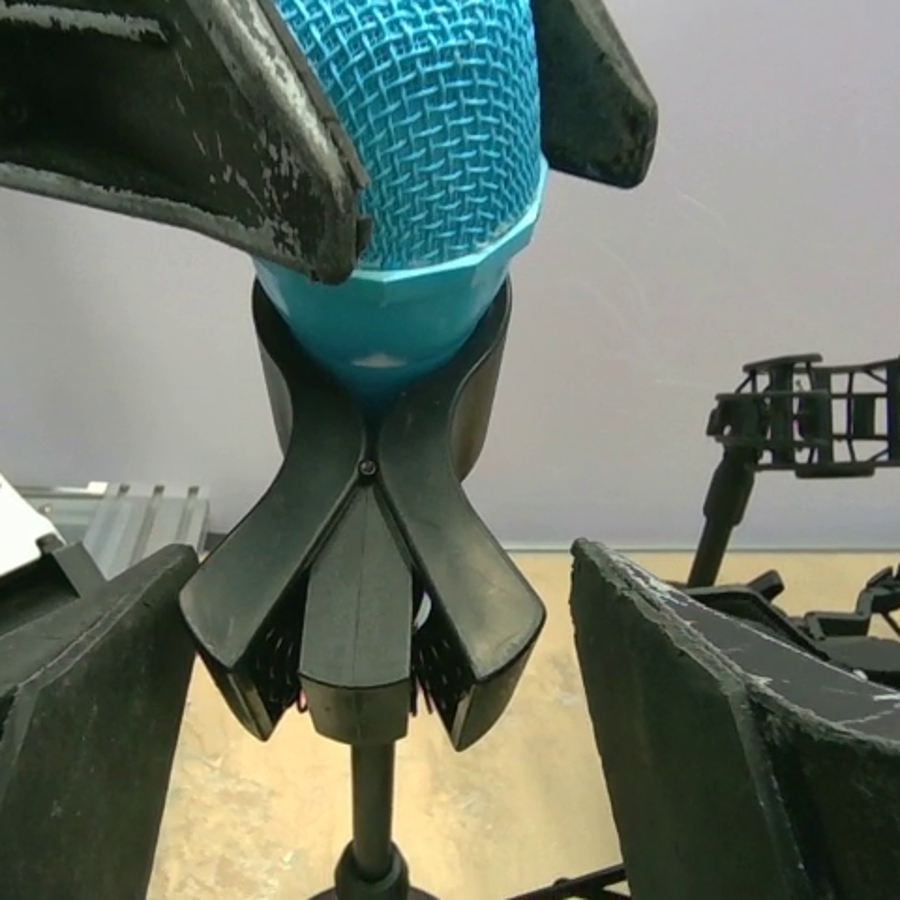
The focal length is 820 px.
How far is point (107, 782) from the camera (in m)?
0.09
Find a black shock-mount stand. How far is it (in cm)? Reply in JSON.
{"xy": [359, 600], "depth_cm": 11.1}
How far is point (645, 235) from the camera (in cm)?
60.6
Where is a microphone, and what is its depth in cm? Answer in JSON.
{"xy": [424, 64], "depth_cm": 9.5}
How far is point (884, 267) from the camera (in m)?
0.63
